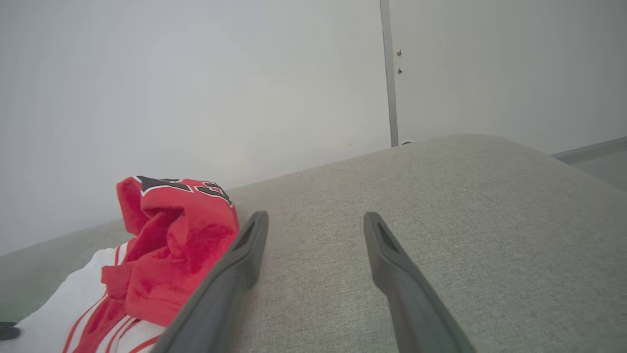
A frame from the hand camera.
(1) Please tell me the depth of the point at 373,183 as seen from the camera. A rough figure will do.
Solution: Relative to the camera, the point at 373,183 sits at a depth of 0.31 m.
(2) The point at 136,19 and the garment at 166,245: distance? A rough figure will do.
Solution: The direct distance between the point at 136,19 and the garment at 166,245 works out to 0.44 m.
(3) Which of the point at 444,17 or the garment at 166,245 is the shorter distance from the camera?
Solution: Comparing how far the point at 444,17 and the garment at 166,245 are from the camera, the nearer is the garment at 166,245.
(4) What's the camera's distance to the point at 473,213? A rough figure will do.
Solution: Relative to the camera, the point at 473,213 sits at a depth of 0.23 m.
(5) What distance is there between the point at 253,116 and the point at 518,47? A rough figure will do.
Solution: In the real scene, the point at 253,116 and the point at 518,47 are separated by 0.61 m, point to point.
(6) If I'm looking through this camera, how far away is the point at 518,47? A rough figure will do.
Solution: From the lens, the point at 518,47 is about 0.53 m away.
(7) At what distance from the camera does the point at 253,116 appear? A rough figure will do.
Solution: The point at 253,116 appears at a camera distance of 0.51 m.
